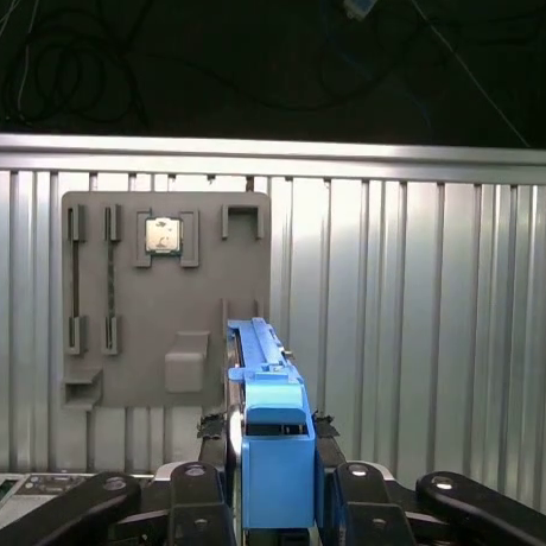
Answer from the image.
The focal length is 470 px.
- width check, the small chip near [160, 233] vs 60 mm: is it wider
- no
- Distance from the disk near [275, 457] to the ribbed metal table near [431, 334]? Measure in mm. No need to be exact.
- approximately 407 mm
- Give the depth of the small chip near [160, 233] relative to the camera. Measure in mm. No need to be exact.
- approximately 459 mm
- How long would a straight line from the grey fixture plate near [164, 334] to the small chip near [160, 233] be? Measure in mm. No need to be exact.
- approximately 102 mm
